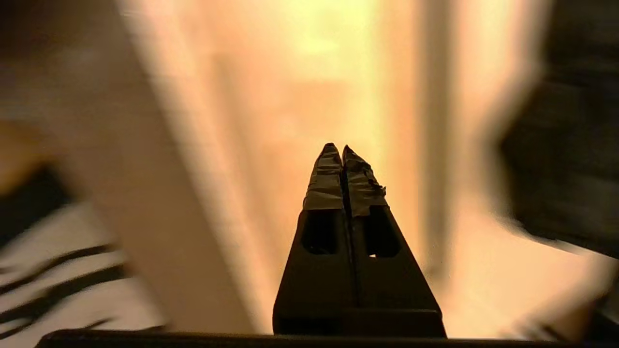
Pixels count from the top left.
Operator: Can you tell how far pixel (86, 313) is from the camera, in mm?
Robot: around 636 mm
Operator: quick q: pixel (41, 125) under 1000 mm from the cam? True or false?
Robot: true
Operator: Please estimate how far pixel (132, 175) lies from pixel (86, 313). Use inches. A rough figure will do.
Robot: around 13 in
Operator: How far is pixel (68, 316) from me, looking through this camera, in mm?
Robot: around 623 mm
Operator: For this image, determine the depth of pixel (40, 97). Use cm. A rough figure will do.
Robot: around 49 cm
